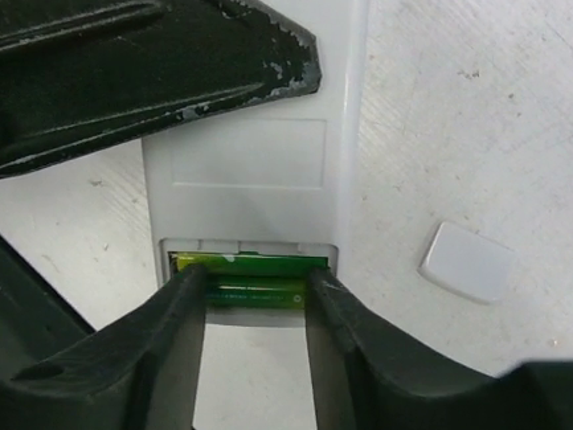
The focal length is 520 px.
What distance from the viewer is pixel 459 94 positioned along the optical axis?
0.980 feet

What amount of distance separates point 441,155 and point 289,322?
0.184m

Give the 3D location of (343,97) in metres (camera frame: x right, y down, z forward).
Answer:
(0.013, -0.027, 0.119)

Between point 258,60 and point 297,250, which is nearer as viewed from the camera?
point 258,60

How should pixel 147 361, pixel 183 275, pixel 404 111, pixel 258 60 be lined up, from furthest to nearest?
pixel 404 111
pixel 183 275
pixel 258 60
pixel 147 361

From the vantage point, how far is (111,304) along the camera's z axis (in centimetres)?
31.2

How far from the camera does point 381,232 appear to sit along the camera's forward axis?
1.004 ft

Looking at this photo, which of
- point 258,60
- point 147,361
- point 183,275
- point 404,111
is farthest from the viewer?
point 404,111

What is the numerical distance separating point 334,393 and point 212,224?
5.7cm

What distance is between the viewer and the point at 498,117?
300 millimetres

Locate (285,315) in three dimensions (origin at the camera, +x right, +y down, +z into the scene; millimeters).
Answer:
(0, 29, 152)

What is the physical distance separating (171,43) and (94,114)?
2.3cm

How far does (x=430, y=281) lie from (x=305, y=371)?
9.2cm

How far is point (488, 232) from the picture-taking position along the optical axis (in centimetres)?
30.5

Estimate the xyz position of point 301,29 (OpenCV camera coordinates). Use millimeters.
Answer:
(3, -38, 108)

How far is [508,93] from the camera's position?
0.979 feet

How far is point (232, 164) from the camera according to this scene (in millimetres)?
127

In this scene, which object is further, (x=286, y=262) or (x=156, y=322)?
(x=286, y=262)

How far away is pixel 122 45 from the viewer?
4.16 inches

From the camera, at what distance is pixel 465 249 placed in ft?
1.003

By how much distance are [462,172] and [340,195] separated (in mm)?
194

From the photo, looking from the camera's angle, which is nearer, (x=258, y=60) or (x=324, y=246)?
(x=258, y=60)
